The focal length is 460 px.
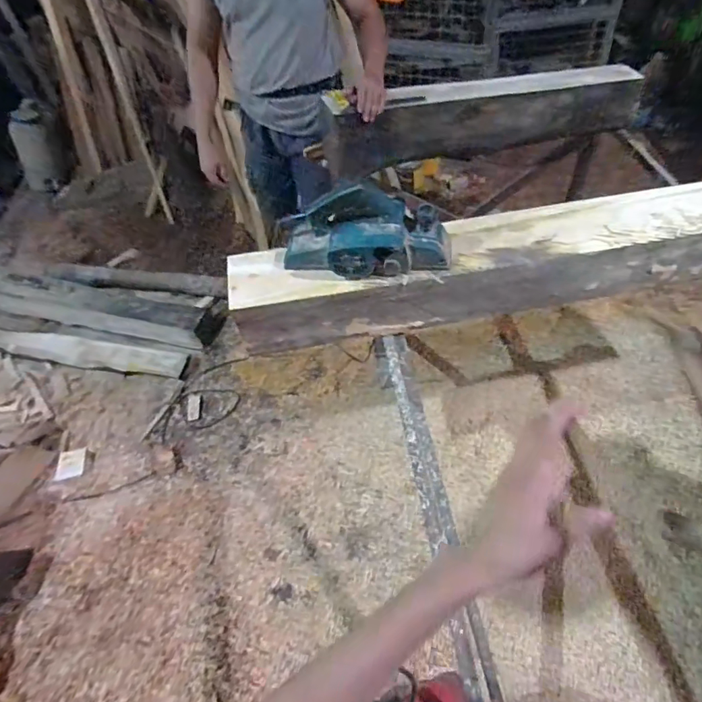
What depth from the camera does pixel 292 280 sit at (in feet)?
3.11

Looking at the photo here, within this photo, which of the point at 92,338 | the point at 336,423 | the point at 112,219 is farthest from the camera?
the point at 112,219

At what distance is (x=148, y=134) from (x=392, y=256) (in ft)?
6.89

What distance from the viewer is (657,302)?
1946 millimetres

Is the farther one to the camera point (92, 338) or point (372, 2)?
point (92, 338)

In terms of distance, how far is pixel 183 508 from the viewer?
5.526 feet

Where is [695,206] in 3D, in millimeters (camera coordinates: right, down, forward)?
(761, -319, 914)

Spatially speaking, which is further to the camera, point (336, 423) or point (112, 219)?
point (112, 219)

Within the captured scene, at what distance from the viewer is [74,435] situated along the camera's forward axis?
1.91m

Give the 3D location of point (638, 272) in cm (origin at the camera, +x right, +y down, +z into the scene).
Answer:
(65.0, -17.7, 95.0)

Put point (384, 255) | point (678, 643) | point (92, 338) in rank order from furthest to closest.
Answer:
point (92, 338)
point (678, 643)
point (384, 255)

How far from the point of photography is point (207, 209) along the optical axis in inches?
104.48

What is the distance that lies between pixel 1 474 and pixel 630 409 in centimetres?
227.6

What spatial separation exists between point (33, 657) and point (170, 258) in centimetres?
179.1

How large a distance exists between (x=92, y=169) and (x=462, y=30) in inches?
77.55

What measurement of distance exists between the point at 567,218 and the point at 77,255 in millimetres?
2284

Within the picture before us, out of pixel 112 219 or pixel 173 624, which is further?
pixel 112 219

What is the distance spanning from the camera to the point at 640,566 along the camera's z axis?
125.0 centimetres

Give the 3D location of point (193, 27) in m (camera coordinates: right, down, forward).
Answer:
(-0.426, -0.923, 1.456)

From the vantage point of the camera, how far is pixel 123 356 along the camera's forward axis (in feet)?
7.04

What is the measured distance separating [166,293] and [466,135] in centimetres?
144.9

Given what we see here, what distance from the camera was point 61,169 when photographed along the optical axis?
2531mm

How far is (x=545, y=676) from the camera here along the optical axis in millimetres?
1175
